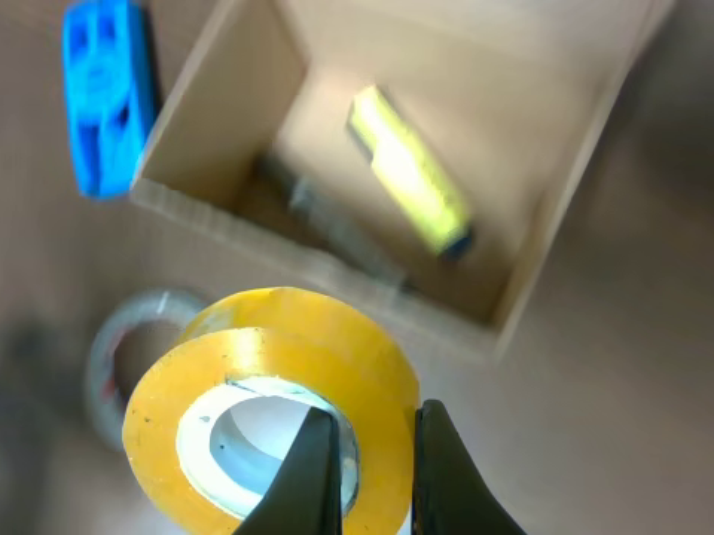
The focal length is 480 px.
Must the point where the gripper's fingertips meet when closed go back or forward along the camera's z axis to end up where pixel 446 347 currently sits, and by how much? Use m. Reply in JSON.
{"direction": "forward", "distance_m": 0.197}

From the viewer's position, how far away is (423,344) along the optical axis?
294 mm

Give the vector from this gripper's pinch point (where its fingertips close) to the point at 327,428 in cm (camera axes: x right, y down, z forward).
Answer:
(-0.8, -0.8, -1.5)

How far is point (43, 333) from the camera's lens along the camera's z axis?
34.3cm

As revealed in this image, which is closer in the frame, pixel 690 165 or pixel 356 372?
pixel 356 372

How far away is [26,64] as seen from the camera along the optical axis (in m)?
0.39

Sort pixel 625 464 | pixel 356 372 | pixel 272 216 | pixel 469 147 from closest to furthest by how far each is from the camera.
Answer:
pixel 356 372 → pixel 625 464 → pixel 469 147 → pixel 272 216

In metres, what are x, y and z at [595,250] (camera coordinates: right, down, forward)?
(0.144, -0.010, 0.285)

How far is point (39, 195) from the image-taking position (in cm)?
36.2

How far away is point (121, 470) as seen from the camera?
31.6 cm

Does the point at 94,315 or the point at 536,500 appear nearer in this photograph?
the point at 536,500

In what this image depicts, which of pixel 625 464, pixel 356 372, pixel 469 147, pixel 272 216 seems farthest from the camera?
pixel 272 216

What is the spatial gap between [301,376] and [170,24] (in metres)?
0.37

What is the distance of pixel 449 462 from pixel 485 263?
0.24m

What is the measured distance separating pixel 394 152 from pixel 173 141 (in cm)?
12.8

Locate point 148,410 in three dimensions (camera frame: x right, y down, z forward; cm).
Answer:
(-4.1, 2.8, 9.6)

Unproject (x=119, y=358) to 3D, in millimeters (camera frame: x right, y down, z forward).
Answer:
(-160, 62, 329)

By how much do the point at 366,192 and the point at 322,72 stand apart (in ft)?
0.30

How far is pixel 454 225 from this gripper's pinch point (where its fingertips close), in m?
0.20

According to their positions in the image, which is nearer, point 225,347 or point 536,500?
point 225,347

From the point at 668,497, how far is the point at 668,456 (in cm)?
2.1

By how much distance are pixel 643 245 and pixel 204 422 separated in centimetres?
27.6

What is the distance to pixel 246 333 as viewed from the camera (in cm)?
8.5

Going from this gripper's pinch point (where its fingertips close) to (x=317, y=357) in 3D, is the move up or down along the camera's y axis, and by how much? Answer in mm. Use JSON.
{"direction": "up", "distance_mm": 19}

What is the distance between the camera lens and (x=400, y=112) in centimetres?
31.7

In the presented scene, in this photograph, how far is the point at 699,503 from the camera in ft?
0.83

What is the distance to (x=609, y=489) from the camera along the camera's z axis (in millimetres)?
263
